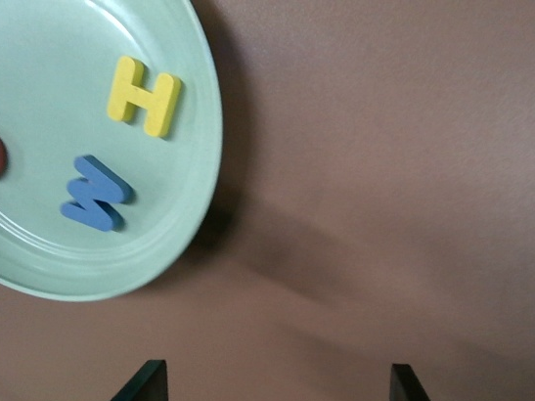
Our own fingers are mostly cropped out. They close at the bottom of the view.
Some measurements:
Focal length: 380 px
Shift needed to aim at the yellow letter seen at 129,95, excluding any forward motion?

left 3.0 in; up 5.1 in

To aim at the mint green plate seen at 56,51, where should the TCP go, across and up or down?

left 4.6 in; up 6.1 in

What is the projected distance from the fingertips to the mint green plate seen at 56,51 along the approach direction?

~1.6 in

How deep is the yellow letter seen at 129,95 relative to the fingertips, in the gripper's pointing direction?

~1.3 in

